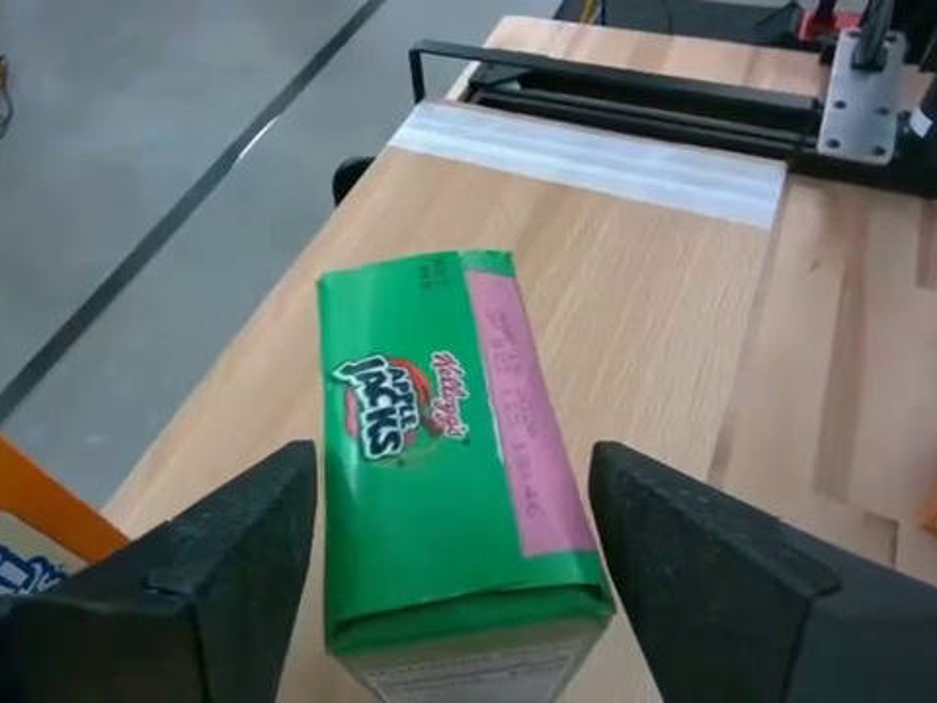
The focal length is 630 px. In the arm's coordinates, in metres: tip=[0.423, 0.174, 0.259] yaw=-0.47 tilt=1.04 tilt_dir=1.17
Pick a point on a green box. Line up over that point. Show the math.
Green box: pixel (467, 604)
Spot straight below the gripper: (456, 467)
Offset right in the image ≈ 0.000 m
Offset up in the image ≈ -0.026 m
Image right, in the arm's axes = (cos(yaw), sin(yaw)) = (cos(-0.47), sin(-0.47)) = (0.892, -0.453)
Image up, in the arm's axes = (-sin(yaw), cos(yaw)) = (0.453, 0.892)
Move = offset right × image right + offset up × image up = 0.000 × (0.892, -0.453) + (-0.026) × (0.453, 0.892) = (-0.012, -0.023) m
New position = tip + move = (0.423, 0.174) + (-0.012, -0.023) = (0.411, 0.151) m
Distance to move = √((-0.012)² + (-0.023)²) = 0.026 m
Already lined up (within 0.02 m)? 0.026 ≥ 0.02, so no
